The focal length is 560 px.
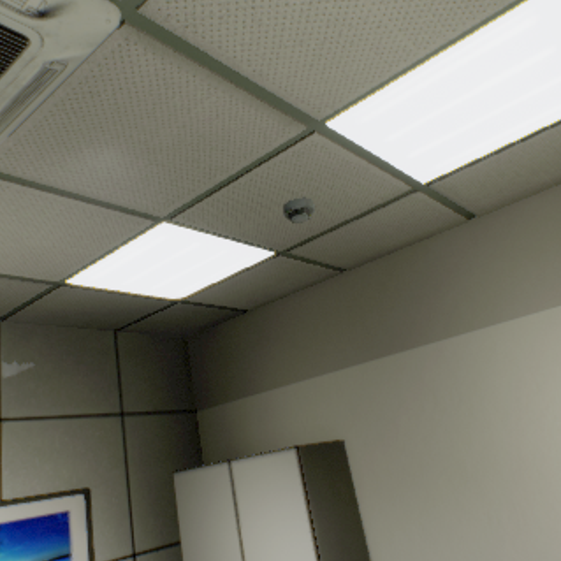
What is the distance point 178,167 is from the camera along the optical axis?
244 cm

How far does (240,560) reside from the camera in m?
3.84

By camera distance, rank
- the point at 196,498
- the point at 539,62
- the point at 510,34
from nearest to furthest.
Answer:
the point at 510,34 → the point at 539,62 → the point at 196,498

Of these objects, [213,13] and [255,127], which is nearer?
[213,13]

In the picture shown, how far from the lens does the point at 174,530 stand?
4.50 meters

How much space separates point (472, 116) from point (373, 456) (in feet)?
7.98

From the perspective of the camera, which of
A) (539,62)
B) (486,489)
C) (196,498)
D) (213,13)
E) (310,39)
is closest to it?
(213,13)

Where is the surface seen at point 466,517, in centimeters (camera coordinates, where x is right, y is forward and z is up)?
(111, 358, -142)

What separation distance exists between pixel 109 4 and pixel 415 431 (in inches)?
127

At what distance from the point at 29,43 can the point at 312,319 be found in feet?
10.6

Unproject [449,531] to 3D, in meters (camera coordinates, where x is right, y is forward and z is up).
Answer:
(1.02, 3.63, -1.53)

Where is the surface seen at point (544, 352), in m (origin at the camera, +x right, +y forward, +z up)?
(1.52, 3.43, -0.41)

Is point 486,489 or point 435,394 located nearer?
point 486,489

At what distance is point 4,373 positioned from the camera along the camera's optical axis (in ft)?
12.5

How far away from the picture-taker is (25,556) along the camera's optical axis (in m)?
3.54

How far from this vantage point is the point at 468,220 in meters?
3.78

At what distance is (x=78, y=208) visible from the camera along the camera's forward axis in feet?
8.52

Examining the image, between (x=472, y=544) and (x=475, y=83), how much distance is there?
8.84 ft

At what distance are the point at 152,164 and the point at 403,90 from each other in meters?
1.08

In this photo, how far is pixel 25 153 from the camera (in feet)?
6.93

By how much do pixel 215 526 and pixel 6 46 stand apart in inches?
136

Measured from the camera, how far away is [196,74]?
6.20ft

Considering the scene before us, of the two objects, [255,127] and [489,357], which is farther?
[489,357]
